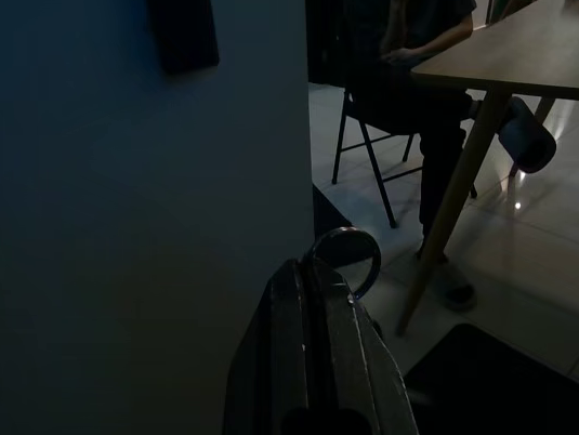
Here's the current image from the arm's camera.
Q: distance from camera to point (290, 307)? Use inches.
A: 3.4 in
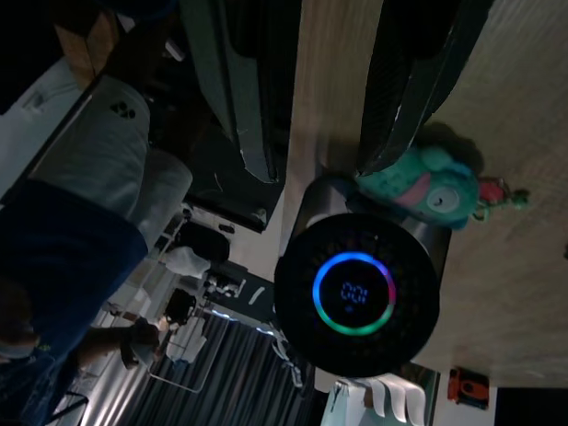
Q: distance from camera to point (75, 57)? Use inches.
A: 45.6 in
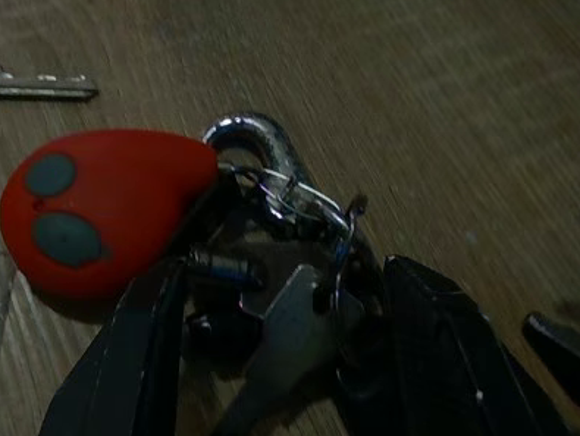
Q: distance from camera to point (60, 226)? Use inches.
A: 4.5 in
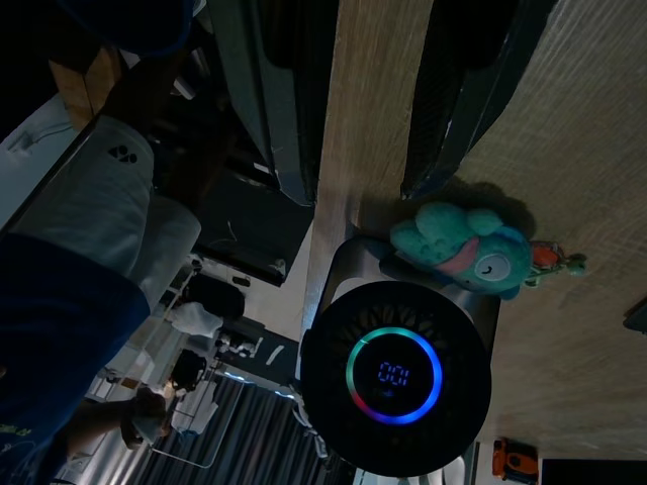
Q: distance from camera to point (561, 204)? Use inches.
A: 9.9 in
